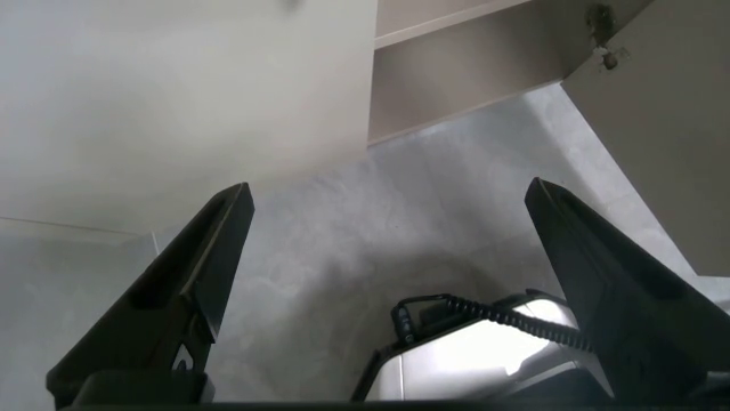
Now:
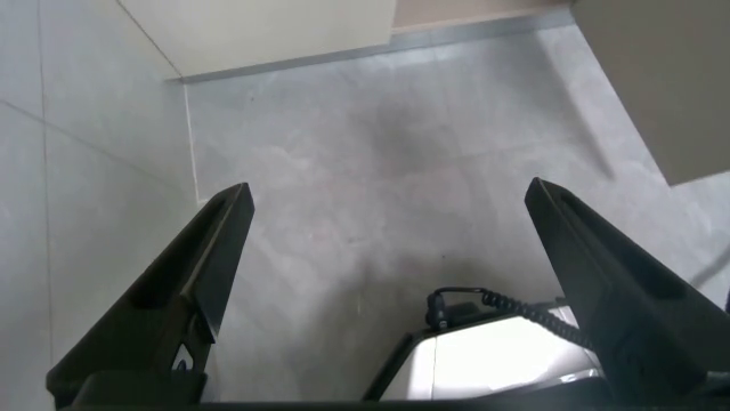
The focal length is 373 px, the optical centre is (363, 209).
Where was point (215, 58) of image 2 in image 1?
[172, 215]
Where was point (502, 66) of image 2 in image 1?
[492, 141]
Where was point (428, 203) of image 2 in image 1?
hidden
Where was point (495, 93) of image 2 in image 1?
[489, 173]
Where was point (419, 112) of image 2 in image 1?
[408, 210]
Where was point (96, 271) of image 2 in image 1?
out of view
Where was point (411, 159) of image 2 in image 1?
[407, 266]
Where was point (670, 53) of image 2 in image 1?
[688, 153]
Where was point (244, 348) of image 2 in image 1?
out of view
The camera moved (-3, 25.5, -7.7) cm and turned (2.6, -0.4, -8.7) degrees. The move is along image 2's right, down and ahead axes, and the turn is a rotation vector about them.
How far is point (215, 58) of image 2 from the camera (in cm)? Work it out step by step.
Match in image 1: (172, 215)
Lens distortion: small
Without the rotation = (172, 215) rotated by (-2.6, 0.4, 8.7) degrees = (175, 203)
Disparity in y = 203 - 58 = 145 px
Pixels from centre = 203 - 209 = -6 px
Depth = (focal length · move down - pixels from centre · move ahead) / disparity = (373 · 25.5 - (-6) · (-7.7)) / 145 = (9511.5 - 46.2) / 145 = 9465.3 / 145 = 65.3 cm
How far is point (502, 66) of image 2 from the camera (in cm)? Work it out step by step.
Match in image 1: (492, 141)
Lens distortion: small
Without the rotation = (492, 141) rotated by (-2.6, 0.4, 8.7) degrees = (502, 178)
Disparity in y = 178 - 66 = 112 px
Pixels from centre = 178 - 209 = -31 px
Depth = (focal length · move down - pixels from centre · move ahead) / disparity = (373 · 25.5 - (-31) · (-7.7)) / 112 = (9511.5 - 238.7) / 112 = 9272.8 / 112 = 82.8 cm
